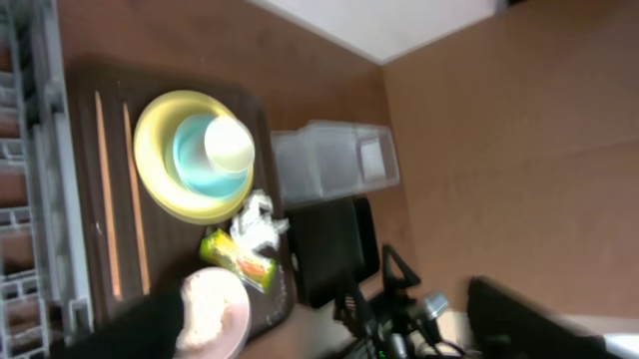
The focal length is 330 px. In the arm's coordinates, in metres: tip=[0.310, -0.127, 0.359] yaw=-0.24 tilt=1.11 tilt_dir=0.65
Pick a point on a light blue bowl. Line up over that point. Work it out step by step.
Light blue bowl: at (205, 180)
Where the gripper would land: (23, 283)
Error right in the picture ≈ 0.155 m
Error up in the picture ≈ 0.135 m
Picture right, in the arm's axes = (cos(yaw), sin(yaw)) = (cos(-0.24), sin(-0.24)) = (0.971, -0.238)
Picture up, in the arm's axes = (-sin(yaw), cos(yaw)) = (0.238, 0.971)
Move = error right × picture right + error up × picture up = 0.155 × (0.971, -0.238) + 0.135 × (0.238, 0.971) = (0.183, 0.094) m
Goal = tip + move = (0.310, -0.127) + (0.183, 0.094) = (0.493, -0.033) m
Length of the move = √(0.183² + 0.094²) = 0.206 m
Lined up before the move (within 0.02 m)? 0.206 ≥ 0.02, so no
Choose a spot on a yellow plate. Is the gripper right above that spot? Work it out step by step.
Yellow plate: at (201, 209)
Where the gripper would land: (23, 283)
Error right in the picture ≈ 0.176 m
Error up in the picture ≈ 0.103 m
Picture right, in the arm's axes = (cos(yaw), sin(yaw)) = (cos(-0.24), sin(-0.24)) = (0.971, -0.238)
Picture up, in the arm's axes = (-sin(yaw), cos(yaw)) = (0.238, 0.971)
Move = error right × picture right + error up × picture up = 0.176 × (0.971, -0.238) + 0.103 × (0.238, 0.971) = (0.195, 0.058) m
Goal = tip + move = (0.310, -0.127) + (0.195, 0.058) = (0.505, -0.069) m
Length of the move = √(0.195² + 0.058²) = 0.203 m
Lined up (within 0.02 m)? 0.203 ≥ 0.02, so no
